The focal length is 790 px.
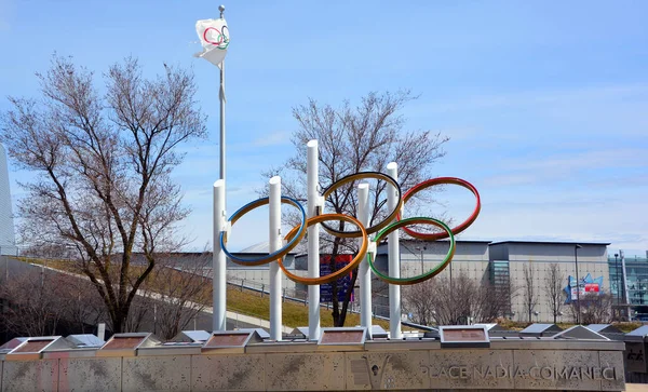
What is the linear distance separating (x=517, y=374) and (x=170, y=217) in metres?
17.0

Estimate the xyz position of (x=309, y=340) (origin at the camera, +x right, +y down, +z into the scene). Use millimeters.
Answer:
(-322, 3193, 17328)

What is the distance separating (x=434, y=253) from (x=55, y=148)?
46928 millimetres

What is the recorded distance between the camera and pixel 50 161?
27.4m

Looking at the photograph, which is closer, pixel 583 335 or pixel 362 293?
pixel 583 335

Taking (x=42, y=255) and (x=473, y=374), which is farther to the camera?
(x=42, y=255)

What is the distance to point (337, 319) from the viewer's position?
3366cm

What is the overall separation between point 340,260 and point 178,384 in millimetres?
16424

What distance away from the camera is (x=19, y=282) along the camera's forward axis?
139 ft

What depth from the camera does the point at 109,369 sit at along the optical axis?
641 inches

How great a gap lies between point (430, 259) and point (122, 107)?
156 feet

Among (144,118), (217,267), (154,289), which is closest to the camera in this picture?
(217,267)

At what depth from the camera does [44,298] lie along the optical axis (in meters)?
40.8

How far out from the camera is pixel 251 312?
4569 centimetres

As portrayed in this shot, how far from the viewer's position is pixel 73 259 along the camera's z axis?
3173 cm

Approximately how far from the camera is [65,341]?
17781mm

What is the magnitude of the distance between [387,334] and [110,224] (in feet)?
39.1

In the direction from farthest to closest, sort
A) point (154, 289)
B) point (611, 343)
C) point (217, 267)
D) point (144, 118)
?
point (154, 289) → point (144, 118) → point (217, 267) → point (611, 343)

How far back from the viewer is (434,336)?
17516mm

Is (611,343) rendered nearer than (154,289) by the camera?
Yes

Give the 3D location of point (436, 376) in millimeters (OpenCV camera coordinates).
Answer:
(2185, 3491, 15203)

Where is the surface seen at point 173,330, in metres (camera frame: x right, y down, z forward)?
(-7.19, 6.44, 37.47)

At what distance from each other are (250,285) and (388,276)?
37.9 meters
